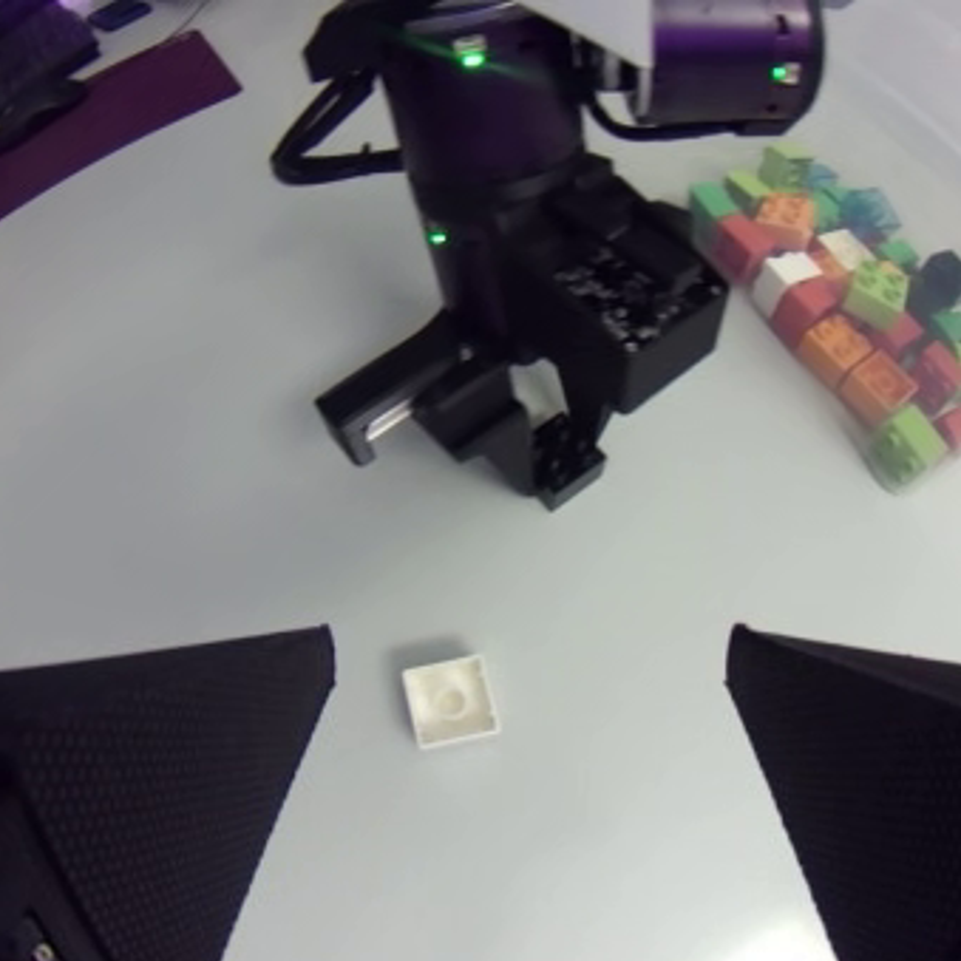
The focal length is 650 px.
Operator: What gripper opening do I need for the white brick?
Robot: 3.2 centimeters
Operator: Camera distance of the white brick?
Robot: 23.6 centimeters
